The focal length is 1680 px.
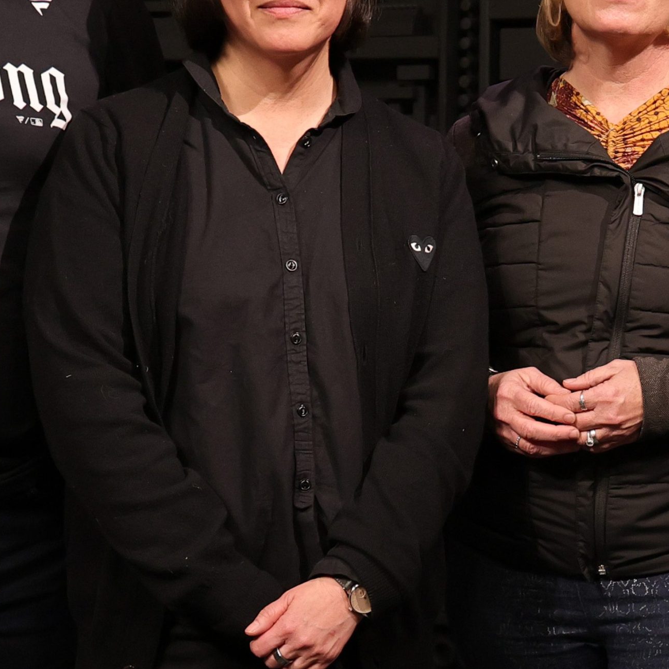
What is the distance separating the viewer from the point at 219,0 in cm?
203

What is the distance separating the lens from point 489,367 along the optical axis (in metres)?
2.07

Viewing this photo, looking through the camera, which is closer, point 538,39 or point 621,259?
point 621,259

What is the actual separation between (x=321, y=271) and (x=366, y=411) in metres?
0.17

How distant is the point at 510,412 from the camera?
6.63ft

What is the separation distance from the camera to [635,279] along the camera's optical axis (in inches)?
79.3

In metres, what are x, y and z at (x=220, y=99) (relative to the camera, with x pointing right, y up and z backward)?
(-0.13, 0.28, -2.00)

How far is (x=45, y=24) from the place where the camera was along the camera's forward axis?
7.29ft

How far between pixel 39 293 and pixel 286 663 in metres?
0.50

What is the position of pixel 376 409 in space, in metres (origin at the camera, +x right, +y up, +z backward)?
(0.05, -0.09, -1.96)

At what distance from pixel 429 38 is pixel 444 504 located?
4.61 ft

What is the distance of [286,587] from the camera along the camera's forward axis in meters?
1.92

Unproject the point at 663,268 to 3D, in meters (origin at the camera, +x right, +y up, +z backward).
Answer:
(0.40, 0.08, -2.01)

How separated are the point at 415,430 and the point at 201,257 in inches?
12.4

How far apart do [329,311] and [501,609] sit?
464 mm

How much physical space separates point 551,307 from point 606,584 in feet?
1.14

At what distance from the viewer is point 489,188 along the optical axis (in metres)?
2.16

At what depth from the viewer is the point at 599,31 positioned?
81.8 inches

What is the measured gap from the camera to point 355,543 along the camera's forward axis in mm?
1895
